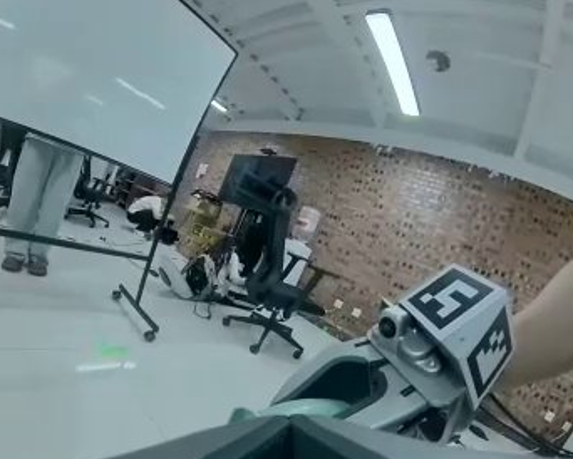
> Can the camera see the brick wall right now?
yes
